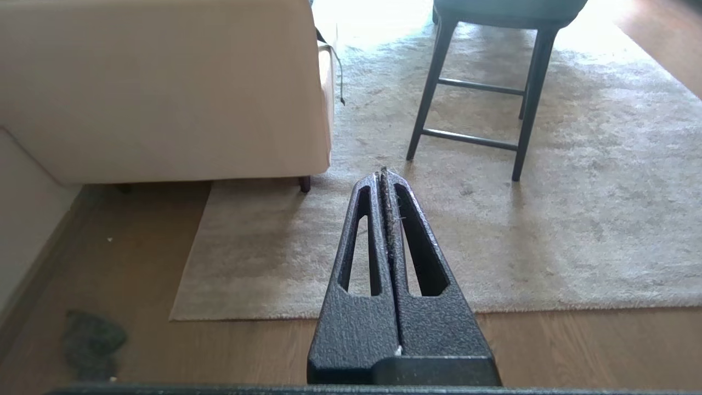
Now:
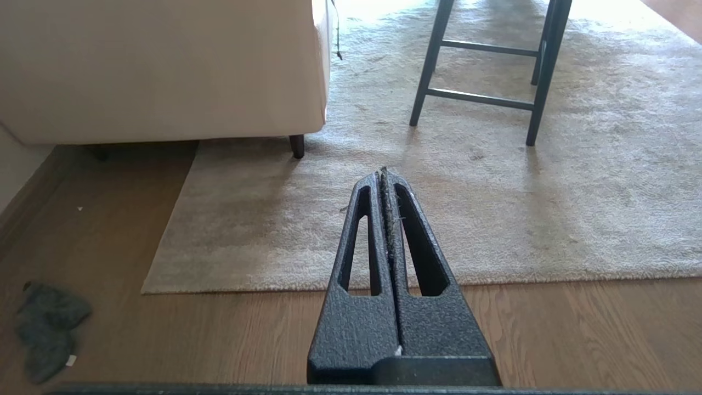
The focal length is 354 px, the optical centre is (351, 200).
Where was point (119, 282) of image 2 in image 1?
[149, 310]
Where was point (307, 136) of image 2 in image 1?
[313, 174]
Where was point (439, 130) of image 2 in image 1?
[433, 165]
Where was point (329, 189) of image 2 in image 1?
[334, 223]
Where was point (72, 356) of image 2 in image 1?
[113, 378]
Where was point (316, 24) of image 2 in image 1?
[323, 88]
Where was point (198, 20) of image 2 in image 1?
[221, 88]
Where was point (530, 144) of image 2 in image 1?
[515, 179]
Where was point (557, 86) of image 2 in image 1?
[543, 121]
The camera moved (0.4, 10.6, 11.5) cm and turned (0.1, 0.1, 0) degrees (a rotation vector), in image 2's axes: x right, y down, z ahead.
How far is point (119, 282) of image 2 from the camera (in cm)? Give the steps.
Same point in image 1: (149, 310)
Lens distortion: small
Corrected for the turn = (149, 310) rotated by (-0.1, -0.1, 0) degrees = (148, 311)
Disparity in x = 148 - 119 = 29 px
Pixels from centre = 148 - 351 = -203 px
Depth = (focal length · move right - pixels from centre · move ahead) / disparity = (354 · 0.4 - (-203) · 11.5) / 29 = (141.6 - (-2334.5)) / 29 = 2476.1 / 29 = 85.4 cm
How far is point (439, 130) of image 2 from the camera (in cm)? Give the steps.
Same point in image 1: (433, 165)
Lens distortion: small
Corrected for the turn = (433, 165) rotated by (-0.1, -0.1, 0) degrees = (432, 166)
Disparity in y = 166 - 130 = 36 px
Pixels from centre = 166 - 200 = -34 px
Depth = (focal length · move down - pixels from centre · move ahead) / disparity = (354 · 10.6 - (-34) · 11.5) / 36 = (3752.4 - (-391)) / 36 = 4143.4 / 36 = 115.1 cm
